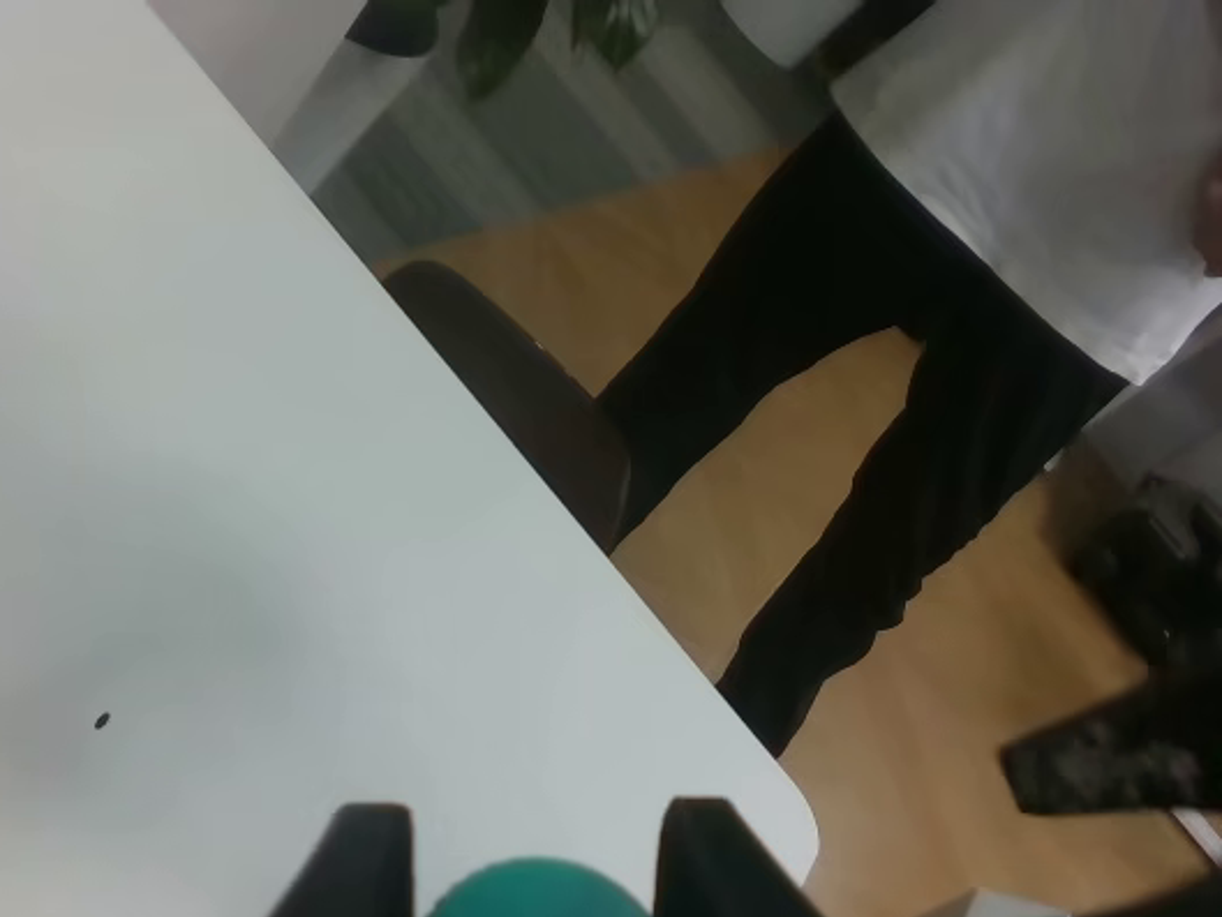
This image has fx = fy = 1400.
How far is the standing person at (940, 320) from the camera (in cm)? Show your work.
True span ~ 34.3 cm
Endpoints: (784, 163), (1064, 444)
Span in pixels = sqrt((1064 - 784)**2 + (444 - 163)**2) = 397 px
Depth = focal length * true span / span in pixels = 1400 * 34.3 / 397 = 121.0 cm
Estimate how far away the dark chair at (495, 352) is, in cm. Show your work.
True span ~ 27.9 cm
Endpoints: (420, 261), (623, 507)
Span in pixels = sqrt((623 - 420)**2 + (507 - 261)**2) = 319 px
Depth = focal length * true span / span in pixels = 1400 * 27.9 / 319 = 122.4 cm
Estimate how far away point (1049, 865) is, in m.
2.404
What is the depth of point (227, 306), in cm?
61.5
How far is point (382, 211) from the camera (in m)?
2.226
